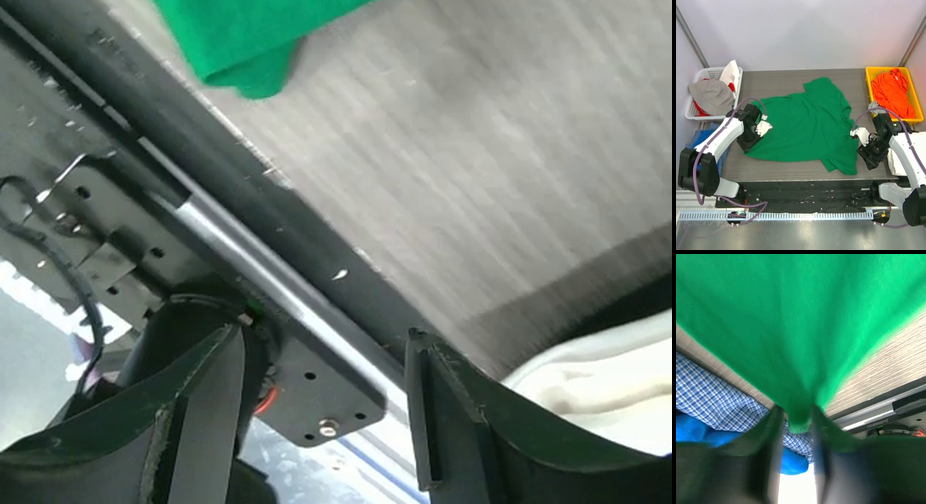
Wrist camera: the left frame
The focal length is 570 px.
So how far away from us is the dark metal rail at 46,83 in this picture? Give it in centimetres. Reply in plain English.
I'd estimate 22.6 cm.
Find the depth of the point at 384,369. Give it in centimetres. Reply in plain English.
Its depth is about 30.9 cm.
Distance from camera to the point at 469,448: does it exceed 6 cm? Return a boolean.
True
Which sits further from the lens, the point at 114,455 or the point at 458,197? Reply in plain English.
The point at 458,197 is the farther one.
